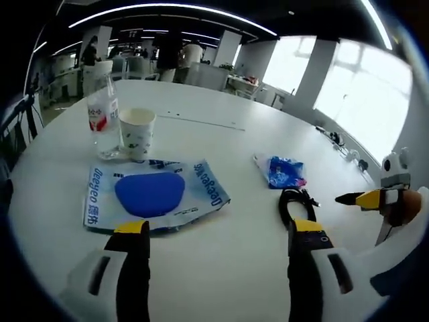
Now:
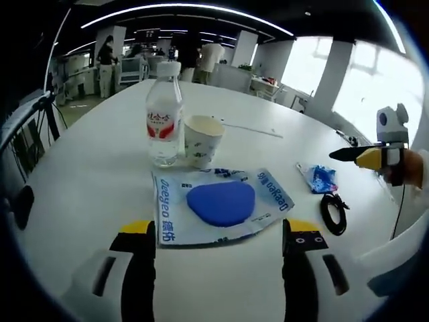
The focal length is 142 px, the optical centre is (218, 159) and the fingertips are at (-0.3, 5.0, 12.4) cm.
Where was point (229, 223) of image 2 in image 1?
[149, 214]
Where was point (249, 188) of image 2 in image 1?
[180, 180]
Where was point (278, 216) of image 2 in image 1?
[208, 211]
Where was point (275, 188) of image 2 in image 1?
[209, 179]
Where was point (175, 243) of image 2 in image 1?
[96, 226]
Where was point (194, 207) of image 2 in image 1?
[119, 196]
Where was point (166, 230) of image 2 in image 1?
[92, 213]
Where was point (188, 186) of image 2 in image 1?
[119, 176]
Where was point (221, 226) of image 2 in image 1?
[140, 216]
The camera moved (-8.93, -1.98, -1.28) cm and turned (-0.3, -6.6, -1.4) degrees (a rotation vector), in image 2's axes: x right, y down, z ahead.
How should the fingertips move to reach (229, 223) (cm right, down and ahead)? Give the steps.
Match in image 1: (149, 214)
Lens distortion: too large to triangulate
Depth ~ 18.1 cm
Right of the camera ~ 1.5 cm
Down from the camera ~ 8.9 cm
From the fingertips = (right, down, depth) - fingertips = (1.5, 8.9, 18.1) - (-0.3, 5.0, 12.4) = (1.8, 3.9, 5.7) cm
Between the fingers? no
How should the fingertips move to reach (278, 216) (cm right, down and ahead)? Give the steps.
Match in image 1: (208, 211)
Lens distortion: too large to triangulate
Depth ~ 19.6 cm
Right of the camera ~ 9.4 cm
Down from the camera ~ 8.9 cm
From the fingertips = (right, down, depth) - fingertips = (9.4, 8.9, 19.6) - (-0.3, 5.0, 12.4) = (9.7, 3.9, 7.2) cm
Between the fingers? no
